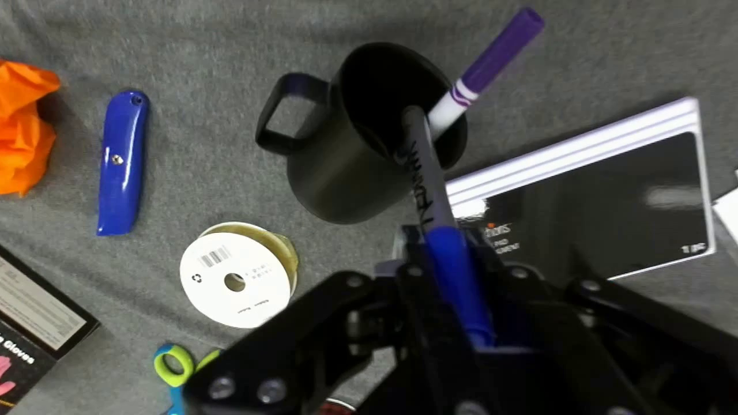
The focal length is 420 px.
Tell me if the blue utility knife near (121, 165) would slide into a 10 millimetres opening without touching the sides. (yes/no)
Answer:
No
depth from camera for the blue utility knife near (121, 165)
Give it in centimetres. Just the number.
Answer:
34.6
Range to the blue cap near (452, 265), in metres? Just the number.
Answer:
0.143
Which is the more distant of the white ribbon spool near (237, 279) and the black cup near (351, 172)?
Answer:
white ribbon spool
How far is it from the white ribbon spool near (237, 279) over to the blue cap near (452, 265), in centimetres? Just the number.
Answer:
29.4
